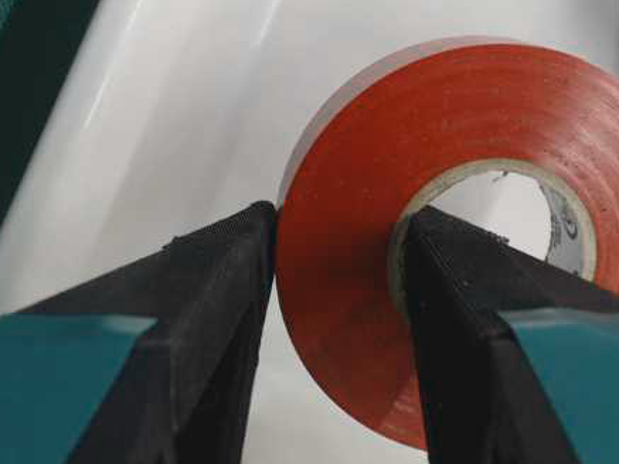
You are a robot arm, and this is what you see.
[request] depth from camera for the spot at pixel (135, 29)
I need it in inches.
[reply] Close to 7.0 in.
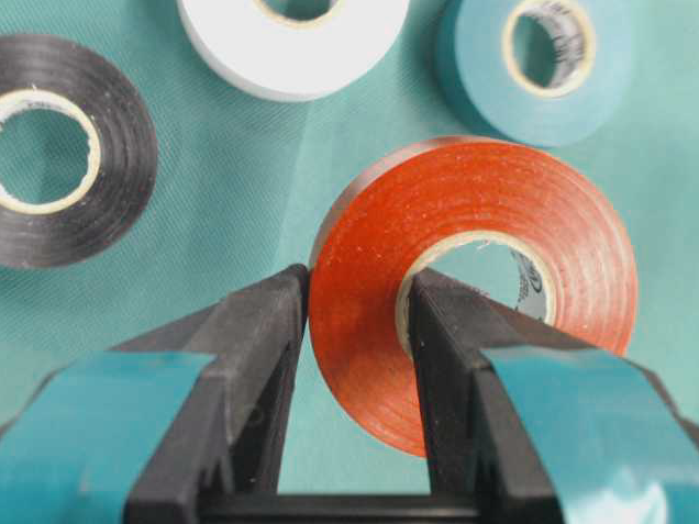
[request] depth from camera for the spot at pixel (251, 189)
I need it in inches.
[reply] Close to 9.6 in.
